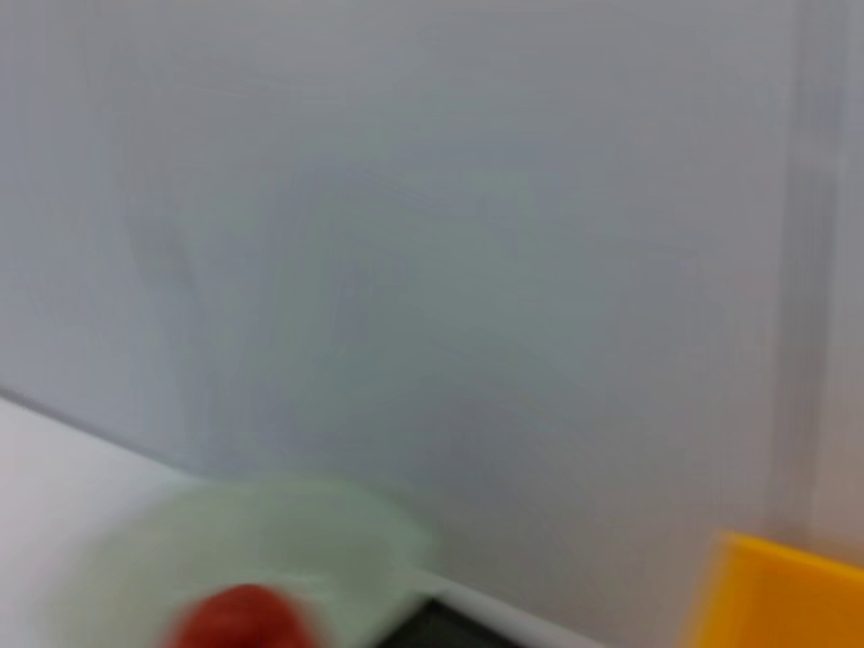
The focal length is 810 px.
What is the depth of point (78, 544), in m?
0.584
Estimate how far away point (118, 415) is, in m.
0.701
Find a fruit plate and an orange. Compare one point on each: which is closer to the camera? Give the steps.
Fruit plate: at (269, 528), depth ≈ 54.6 cm
Orange: at (243, 620), depth ≈ 42.5 cm
Comparison: 42.5 < 54.6
Closer: orange
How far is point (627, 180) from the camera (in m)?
0.355
